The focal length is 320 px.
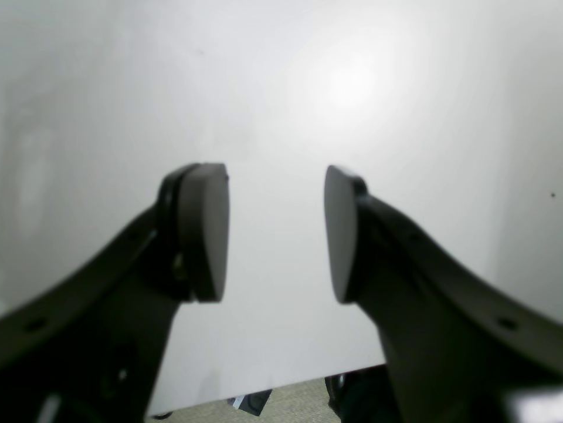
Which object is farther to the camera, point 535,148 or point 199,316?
point 535,148

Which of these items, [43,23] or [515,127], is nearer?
[43,23]

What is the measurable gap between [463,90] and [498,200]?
0.115m

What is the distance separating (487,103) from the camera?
329mm

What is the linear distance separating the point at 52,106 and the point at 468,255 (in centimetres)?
37.5

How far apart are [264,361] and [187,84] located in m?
0.234

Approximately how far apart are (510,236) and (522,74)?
0.174m

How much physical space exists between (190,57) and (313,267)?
0.205 metres

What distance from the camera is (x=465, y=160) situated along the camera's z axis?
31.6 centimetres

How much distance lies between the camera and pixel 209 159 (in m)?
0.263

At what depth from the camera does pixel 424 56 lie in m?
0.321

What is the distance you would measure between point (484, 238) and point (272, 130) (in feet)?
0.737

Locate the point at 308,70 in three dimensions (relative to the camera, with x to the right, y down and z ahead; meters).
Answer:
(0.025, -0.128, 0.293)

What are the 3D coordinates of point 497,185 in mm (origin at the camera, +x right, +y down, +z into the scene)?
(212, -26, 318)

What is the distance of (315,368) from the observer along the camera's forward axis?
0.870ft

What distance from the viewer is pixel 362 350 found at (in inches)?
10.83

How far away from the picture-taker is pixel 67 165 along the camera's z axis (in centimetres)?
23.8

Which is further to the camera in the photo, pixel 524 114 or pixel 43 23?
pixel 524 114

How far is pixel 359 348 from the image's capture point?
0.902 feet

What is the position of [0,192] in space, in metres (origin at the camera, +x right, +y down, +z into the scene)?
(-0.202, -0.013, 0.225)

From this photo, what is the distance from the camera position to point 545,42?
13.86 inches
